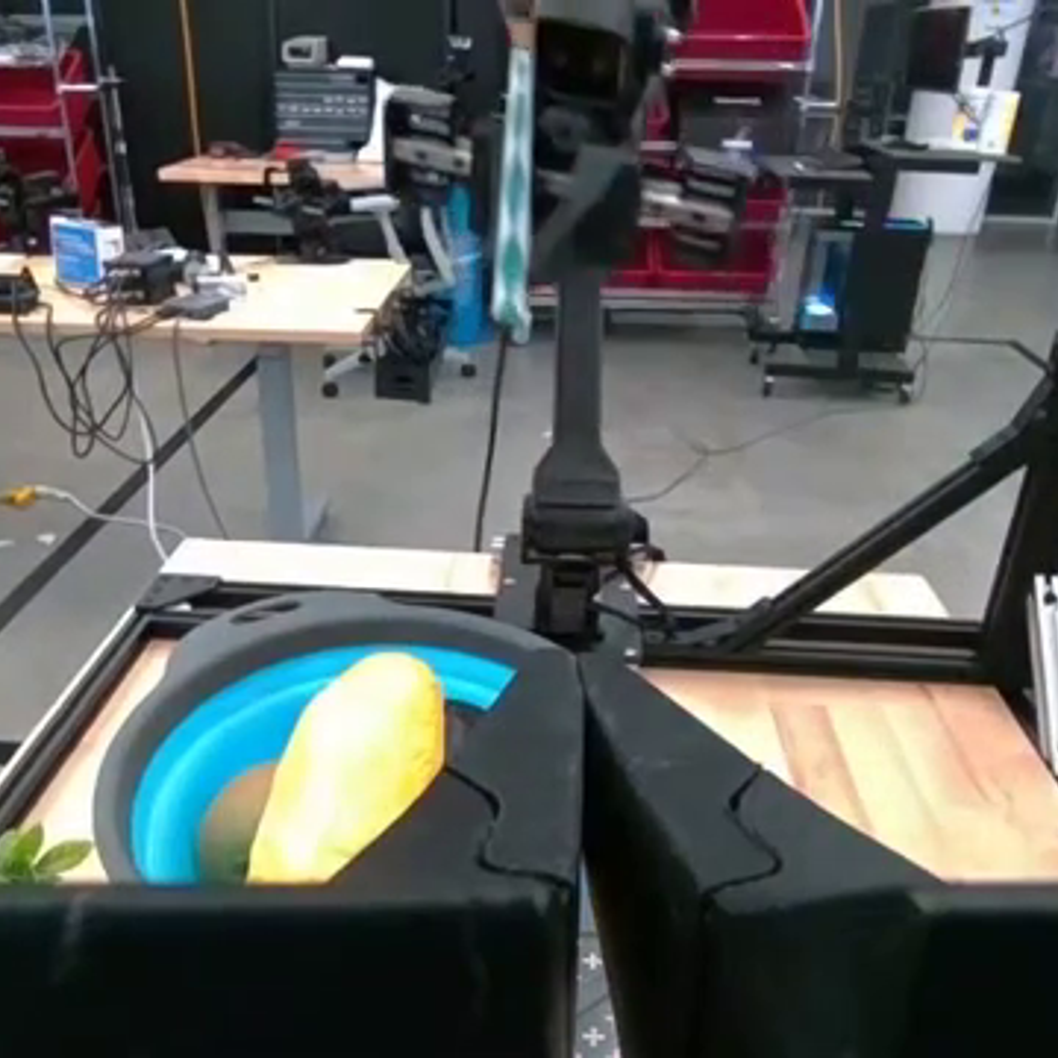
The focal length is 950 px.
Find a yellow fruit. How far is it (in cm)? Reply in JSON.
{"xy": [360, 762], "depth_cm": 32.3}
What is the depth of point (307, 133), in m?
4.710
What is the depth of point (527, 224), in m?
0.429
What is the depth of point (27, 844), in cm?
45.7
